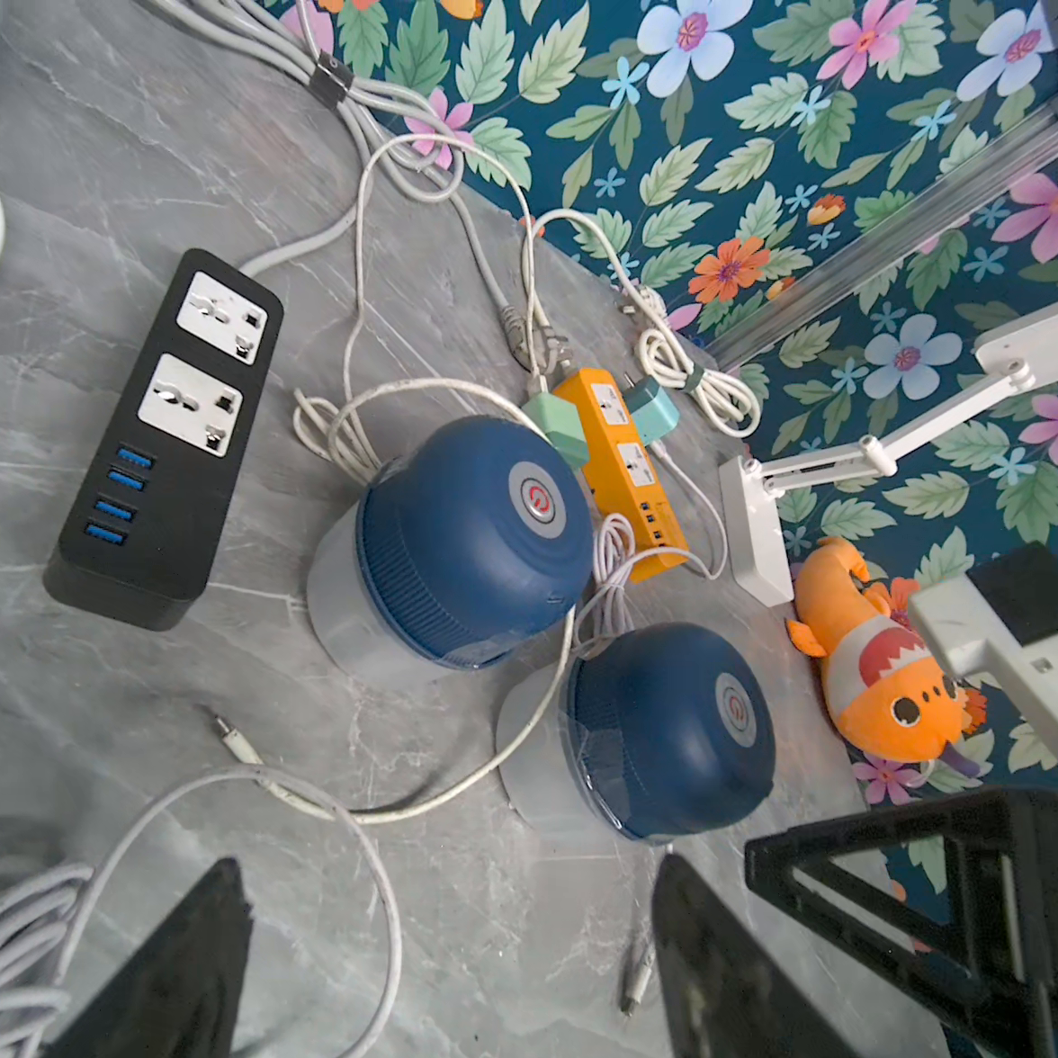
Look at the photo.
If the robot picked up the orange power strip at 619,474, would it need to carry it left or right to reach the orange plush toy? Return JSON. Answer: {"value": "right"}
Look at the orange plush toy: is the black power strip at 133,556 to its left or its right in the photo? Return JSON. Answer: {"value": "left"}
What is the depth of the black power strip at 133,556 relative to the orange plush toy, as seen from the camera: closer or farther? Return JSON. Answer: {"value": "closer"}
